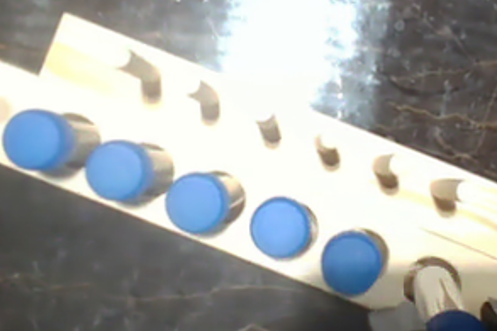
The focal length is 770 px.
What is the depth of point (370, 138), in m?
0.359
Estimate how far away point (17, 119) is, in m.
0.252
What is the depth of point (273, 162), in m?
0.356
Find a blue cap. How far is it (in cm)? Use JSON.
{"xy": [39, 134], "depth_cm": 25.3}
